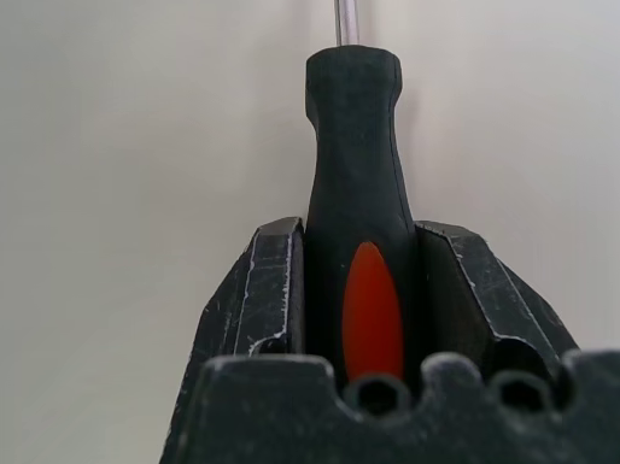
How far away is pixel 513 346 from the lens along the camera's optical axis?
0.201ft

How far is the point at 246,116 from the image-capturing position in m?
0.111

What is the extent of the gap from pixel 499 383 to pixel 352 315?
0.028 m

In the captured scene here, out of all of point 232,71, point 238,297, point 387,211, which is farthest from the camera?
point 232,71

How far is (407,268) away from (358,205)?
0.048ft

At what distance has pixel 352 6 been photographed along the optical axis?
4.71 inches

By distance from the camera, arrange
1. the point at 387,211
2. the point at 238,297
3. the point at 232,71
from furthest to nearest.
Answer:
the point at 232,71 → the point at 387,211 → the point at 238,297

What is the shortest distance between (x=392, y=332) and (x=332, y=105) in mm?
50

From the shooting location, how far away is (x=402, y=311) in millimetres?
81

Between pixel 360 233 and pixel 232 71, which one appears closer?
pixel 360 233

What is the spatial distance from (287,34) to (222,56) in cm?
1.7

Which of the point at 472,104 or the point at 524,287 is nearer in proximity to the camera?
the point at 524,287

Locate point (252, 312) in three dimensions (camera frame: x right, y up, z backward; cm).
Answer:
(-0.8, -1.1, -6.5)

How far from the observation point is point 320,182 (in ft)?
0.316

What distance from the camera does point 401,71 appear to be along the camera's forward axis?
0.353 feet

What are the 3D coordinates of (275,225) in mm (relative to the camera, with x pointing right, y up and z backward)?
(-7, 1, -94)

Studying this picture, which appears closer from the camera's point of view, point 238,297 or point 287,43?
point 238,297

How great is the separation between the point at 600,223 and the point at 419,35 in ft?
0.224

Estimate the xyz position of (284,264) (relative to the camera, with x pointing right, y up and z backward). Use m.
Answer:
(-0.004, -0.005, -0.075)

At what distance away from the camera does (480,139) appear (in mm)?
119

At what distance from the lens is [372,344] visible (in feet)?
0.254

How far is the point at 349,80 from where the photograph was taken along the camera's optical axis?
0.102 meters
